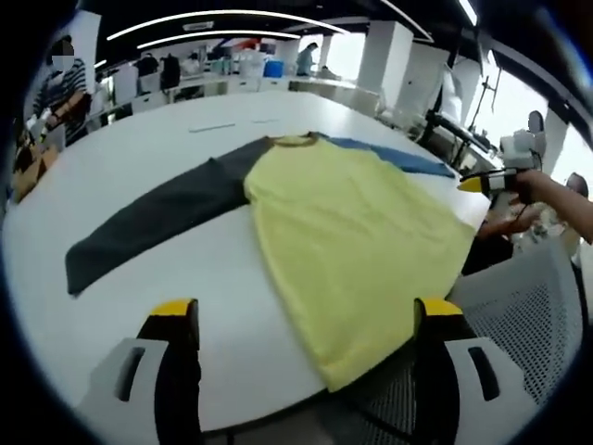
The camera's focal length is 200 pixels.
distance from camera to the spot at pixel (247, 344) (cm)? Digits only. 13
Between the spot at pixel (247, 344) and the white round desk at (148, 139), what's the distance (cm)? Digits only. 56
Give me the depth of the white round desk at (148, 139). Use cm. Digits only. 38
Which of these two is further from the camera: the spot at pixel (365, 124), the spot at pixel (416, 238)? spot at pixel (365, 124)
What's the distance to the spot at pixel (446, 138) from the camera position (cm)? Digits only. 173
Measure the straight-line distance from the spot at pixel (378, 259) to the spot at pixel (416, 238). Use cm. Digits only. 8
What's the as-the-crow-flies distance from the spot at pixel (365, 124) to the spot at pixel (237, 213) (cm)? Digits only. 62
Determine whether the spot at pixel (303, 339) or the spot at pixel (378, 259) is closer to the camera. spot at pixel (303, 339)
